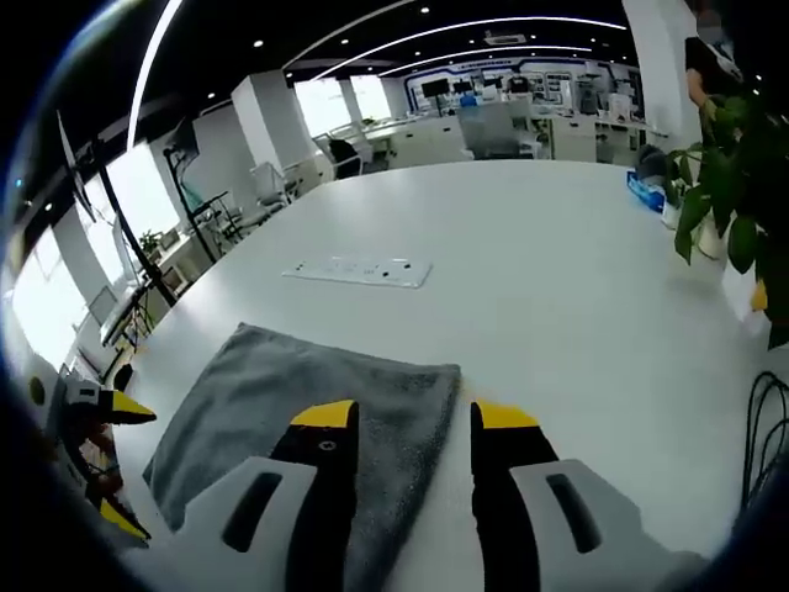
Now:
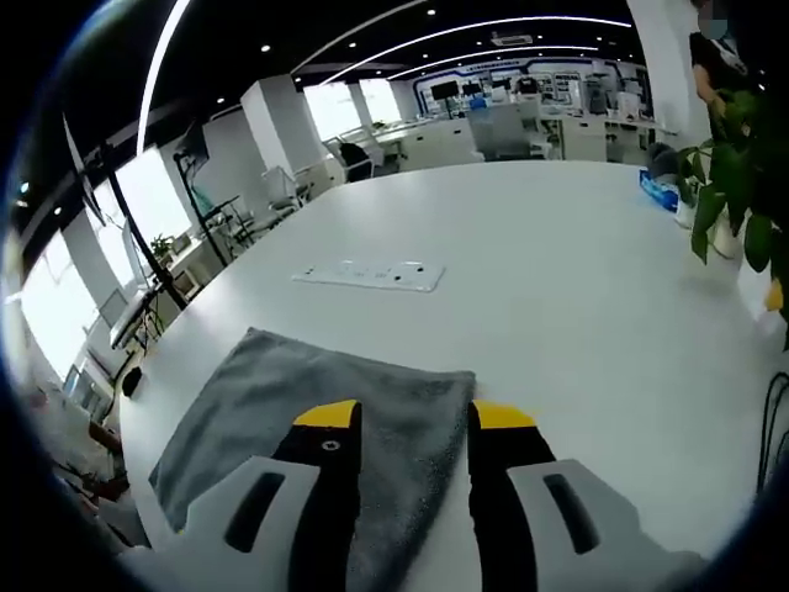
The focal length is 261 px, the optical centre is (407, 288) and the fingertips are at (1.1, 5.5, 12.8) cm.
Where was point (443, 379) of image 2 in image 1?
[428, 372]
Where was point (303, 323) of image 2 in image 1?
[293, 319]
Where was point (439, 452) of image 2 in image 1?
[426, 441]
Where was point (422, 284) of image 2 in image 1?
[409, 280]
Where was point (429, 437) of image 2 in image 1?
[417, 427]
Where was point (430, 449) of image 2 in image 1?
[418, 438]
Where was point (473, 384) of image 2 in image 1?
[458, 377]
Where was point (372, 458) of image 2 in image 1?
[363, 448]
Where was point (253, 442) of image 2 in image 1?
[245, 435]
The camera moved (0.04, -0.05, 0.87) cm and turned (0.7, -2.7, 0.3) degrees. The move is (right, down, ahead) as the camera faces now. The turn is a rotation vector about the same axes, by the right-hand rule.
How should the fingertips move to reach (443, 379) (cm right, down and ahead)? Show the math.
Same point in image 1: (428, 372)
Lens distortion: small
Corrected for the turn = (428, 372) rotated by (-0.7, 2.7, -0.3) degrees = (441, 376)
Shift in y = 376 - 379 = -3 px, too small to triangulate
Depth: about 22.0 cm
Right of the camera: about 3.1 cm
Down from the camera: about 8.1 cm
From the fingertips = (right, down, depth) - fingertips = (3.1, 8.1, 22.0) - (1.1, 5.5, 12.8) = (2.0, 2.6, 9.2) cm
Is that point where the fingertips would close? no
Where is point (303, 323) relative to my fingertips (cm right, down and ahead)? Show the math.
Same point in image 1: (293, 319)
Lens distortion: small
Corrected for the turn = (293, 319) rotated by (-0.7, 2.7, -0.3) degrees = (307, 322)
Shift in x = 307 - 303 = 4 px, too small to triangulate
Depth: about 34.5 cm
Right of the camera: about -14.6 cm
Down from the camera: about 5.0 cm
From the fingertips = (right, down, depth) - fingertips = (-14.6, 5.0, 34.5) - (1.1, 5.5, 12.8) = (-15.7, -0.5, 21.7) cm
Is that point where the fingertips would close? no
